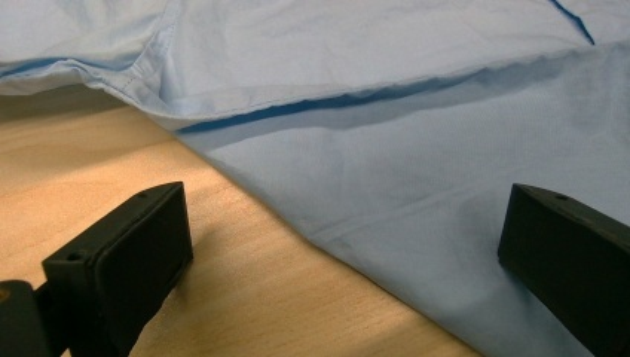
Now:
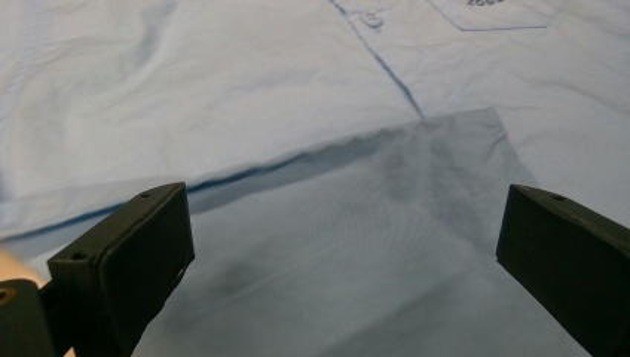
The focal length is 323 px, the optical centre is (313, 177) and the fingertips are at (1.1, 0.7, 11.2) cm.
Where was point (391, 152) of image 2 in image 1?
[577, 76]
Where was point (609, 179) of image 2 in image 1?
out of view
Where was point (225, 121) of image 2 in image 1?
[384, 40]
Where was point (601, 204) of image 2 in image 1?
out of view
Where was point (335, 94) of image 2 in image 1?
[497, 21]
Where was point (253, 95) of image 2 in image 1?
[410, 18]
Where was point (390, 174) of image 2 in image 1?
[573, 100]
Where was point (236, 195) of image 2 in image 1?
[405, 111]
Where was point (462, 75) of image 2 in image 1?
out of view
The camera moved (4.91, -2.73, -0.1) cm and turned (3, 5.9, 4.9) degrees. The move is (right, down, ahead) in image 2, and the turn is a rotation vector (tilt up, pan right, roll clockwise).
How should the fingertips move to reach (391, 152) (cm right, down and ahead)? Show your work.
Same point in image 1: (577, 76)
Lens distortion: small
Without the rotation = (577, 76) rotated by (-3, -5.9, -4.9) degrees = (514, 82)
Disparity in x = 514 − 391 = 123 px
Pixels from centre = 514 − 313 = 201 px
Depth = (focal length × move right − pixels from centre × move ahead) / disparity = (323 × 4.91 − 201 × (-0.1)) / 123 = (1585.93 − (-20.1)) / 123 = 1606.03 / 123 = 13.1 cm
Right of the camera = (x − centre x) × depth / focal length = (391 − 313) × 13.1 / 323 = 3.2 cm
Down from the camera = (y − centre y) × depth / focal length = (152 − 177) × 13.1 / 323 = -1.0 cm
Offset = (right, down, depth) − fingertips = (3.2, -1.0, 13.1) − (1.1, 0.7, 11.2) = (2.1, -1.7, 1.9) cm
If I closed now, would that point be between the fingertips? no
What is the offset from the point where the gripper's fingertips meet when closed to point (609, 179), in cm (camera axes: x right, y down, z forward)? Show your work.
Same point in image 1: out of view, so can't triangulate
Depth by eye ≈ 13.8 cm
Right of the camera ≈ 12.8 cm
Down from the camera ≈ 0.1 cm
Offset = (right, down, depth) − fingertips = (12.8, 0.1, 13.8) − (1.1, 0.7, 11.2) = (11.7, -0.6, 2.6) cm
If I closed now, would that point be between the fingertips? no
